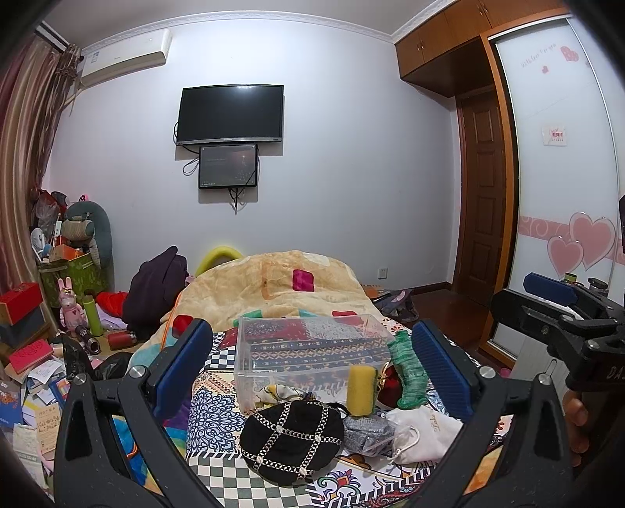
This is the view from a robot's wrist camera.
Quick one: depth of the spot at column 107, row 243 in metres? Use a full sentence.
From the lens, the spot at column 107, row 243 is about 1.24 metres away.

How far are the spot at column 484, row 273 and the spot at column 282, row 399 from each other in metres? Use a full sentence.
The vector from the spot at column 484, row 273 to the spot at column 282, row 399 has a length of 2.20 metres.

What's the length of the vector from the spot at column 350, row 246 to the spot at column 265, row 353 in metres? Use a full sentence.
The spot at column 265, row 353 lies at a distance from the spot at column 350, row 246 of about 1.53 metres.

Is the spot at column 350, row 246 in excess of 3.6 metres from the lens? Return a boolean.
False

Give me the direct distance from the spot at column 329, row 294 to the spot at column 449, row 206. (Unit: metres) Use a full sentence.
The actual distance between the spot at column 329, row 294 and the spot at column 449, row 206 is close to 1.89 metres.

Depth-wise, which is further back, the spot at column 329, row 294 or the spot at column 484, row 273? Use a full sentence.
Seen from the camera, of the spot at column 329, row 294 and the spot at column 484, row 273 the further one is the spot at column 484, row 273.

What depth does the camera see the spot at column 449, row 206 at in metres? Use a full sentence.
In camera coordinates, the spot at column 449, row 206 has a depth of 2.10 metres.

